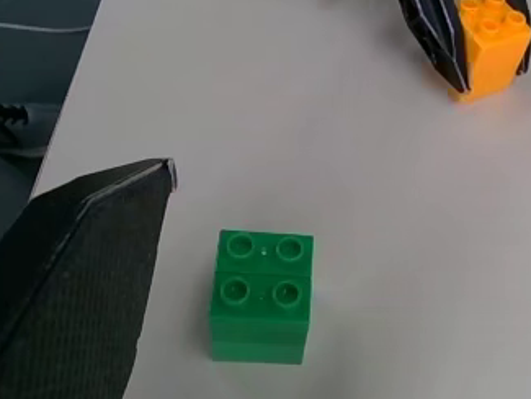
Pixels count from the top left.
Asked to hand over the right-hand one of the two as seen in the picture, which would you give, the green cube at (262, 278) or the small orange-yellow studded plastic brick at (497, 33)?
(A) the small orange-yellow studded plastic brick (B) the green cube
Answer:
A
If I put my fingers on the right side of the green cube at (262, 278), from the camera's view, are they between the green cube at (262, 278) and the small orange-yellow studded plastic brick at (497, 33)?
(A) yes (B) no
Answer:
A
